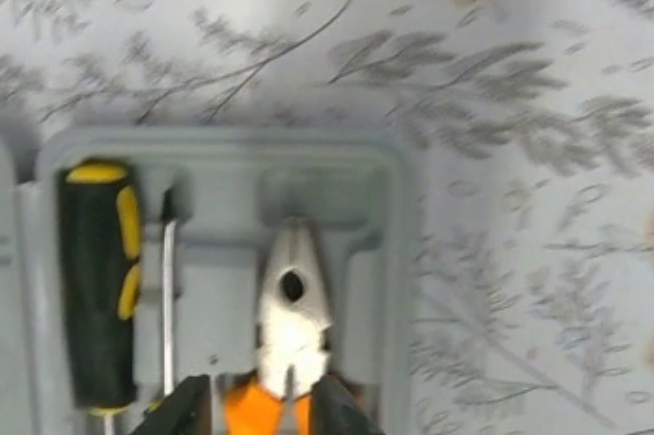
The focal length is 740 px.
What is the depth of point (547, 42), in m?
0.222
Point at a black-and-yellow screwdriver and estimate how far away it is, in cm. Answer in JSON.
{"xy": [97, 195], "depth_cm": 23.3}
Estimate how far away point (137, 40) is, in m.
0.244
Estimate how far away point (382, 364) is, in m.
0.236
